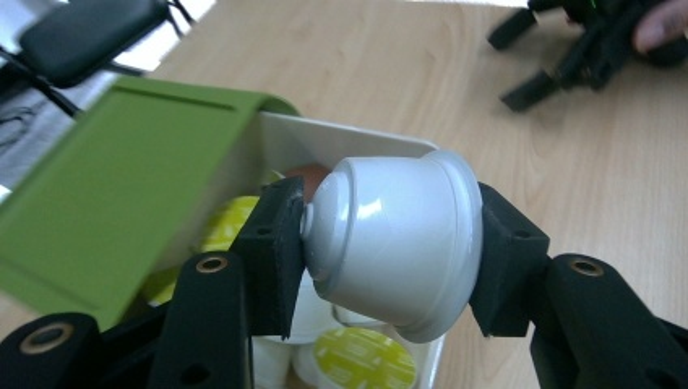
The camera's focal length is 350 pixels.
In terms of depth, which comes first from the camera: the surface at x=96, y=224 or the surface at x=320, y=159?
the surface at x=96, y=224
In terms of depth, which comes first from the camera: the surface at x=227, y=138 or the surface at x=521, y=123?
the surface at x=227, y=138
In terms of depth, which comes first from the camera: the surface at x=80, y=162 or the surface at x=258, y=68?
the surface at x=80, y=162
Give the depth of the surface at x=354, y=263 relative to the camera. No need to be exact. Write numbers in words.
eight centimetres
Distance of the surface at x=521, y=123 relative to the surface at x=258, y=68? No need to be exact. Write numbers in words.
twenty-nine centimetres
